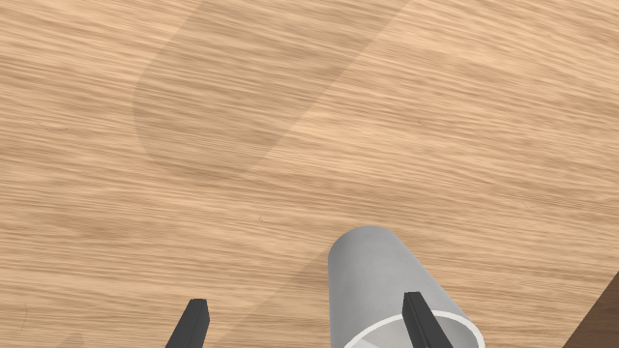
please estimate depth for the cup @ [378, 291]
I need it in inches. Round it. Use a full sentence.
From the lens, the cup @ [378, 291] is about 7 in away.

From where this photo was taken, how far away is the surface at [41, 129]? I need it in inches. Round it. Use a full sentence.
The surface at [41, 129] sits 7 in from the camera.

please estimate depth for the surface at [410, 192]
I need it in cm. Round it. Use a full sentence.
The camera is separated from the surface at [410, 192] by 23 cm.

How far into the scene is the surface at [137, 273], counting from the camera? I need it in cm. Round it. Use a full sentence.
The surface at [137, 273] sits 23 cm from the camera.

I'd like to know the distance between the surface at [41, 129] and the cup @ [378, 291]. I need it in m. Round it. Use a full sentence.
Measured point to point, the surface at [41, 129] and the cup @ [378, 291] are 0.19 m apart.

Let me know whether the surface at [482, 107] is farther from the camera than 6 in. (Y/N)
Y.

